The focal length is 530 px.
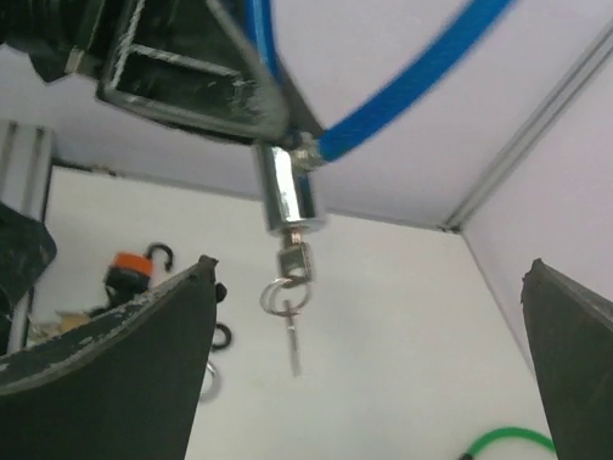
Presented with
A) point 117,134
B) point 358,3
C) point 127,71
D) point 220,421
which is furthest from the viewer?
point 117,134

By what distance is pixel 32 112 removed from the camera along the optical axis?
0.718 metres

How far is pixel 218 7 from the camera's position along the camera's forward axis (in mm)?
221

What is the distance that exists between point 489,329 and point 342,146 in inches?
29.52

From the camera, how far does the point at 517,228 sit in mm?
916

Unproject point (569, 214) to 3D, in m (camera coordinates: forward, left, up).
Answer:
(0.820, -0.437, 0.025)

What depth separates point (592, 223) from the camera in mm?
782

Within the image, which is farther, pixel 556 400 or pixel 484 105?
pixel 484 105

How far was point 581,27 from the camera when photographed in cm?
76.0

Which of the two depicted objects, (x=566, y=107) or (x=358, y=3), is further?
(x=566, y=107)

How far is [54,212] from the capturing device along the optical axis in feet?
2.164

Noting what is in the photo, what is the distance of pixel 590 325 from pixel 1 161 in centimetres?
71.9

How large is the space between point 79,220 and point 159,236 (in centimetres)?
9.3

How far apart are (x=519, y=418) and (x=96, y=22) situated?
746mm

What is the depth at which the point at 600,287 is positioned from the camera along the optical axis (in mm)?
758

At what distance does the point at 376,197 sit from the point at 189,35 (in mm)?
758

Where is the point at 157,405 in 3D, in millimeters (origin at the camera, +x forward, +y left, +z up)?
(111, 29, -35)

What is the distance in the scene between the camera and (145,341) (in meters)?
0.106

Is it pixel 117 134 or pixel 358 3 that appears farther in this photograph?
pixel 117 134

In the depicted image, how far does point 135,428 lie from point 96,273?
1.844ft

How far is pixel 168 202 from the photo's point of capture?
74.5cm

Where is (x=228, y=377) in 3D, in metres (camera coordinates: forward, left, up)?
(0.603, 0.084, -0.163)

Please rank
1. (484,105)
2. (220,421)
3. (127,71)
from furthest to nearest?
(484,105)
(220,421)
(127,71)
